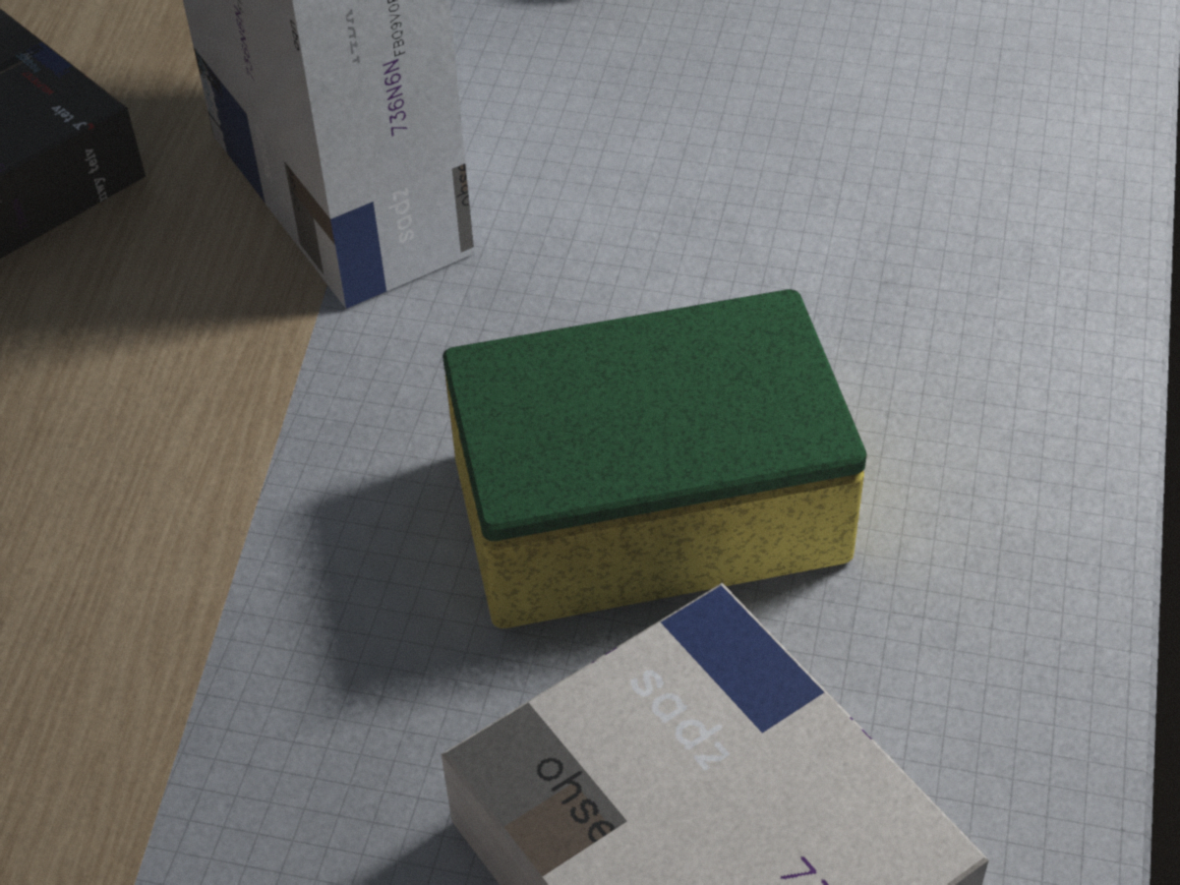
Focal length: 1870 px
[INFO] the sponge at (653, 456) distance from viewpoint: 432 mm.
[INFO] the surface at (711, 774) distance from viewpoint: 389 mm.
[INFO] the surface at (668, 728) distance from viewpoint: 397 mm.
[INFO] the surface at (523, 323) distance from viewpoint: 520 mm.
[INFO] the surface at (764, 507) distance from viewpoint: 436 mm.
[INFO] the surface at (954, 290) distance from viewpoint: 524 mm.
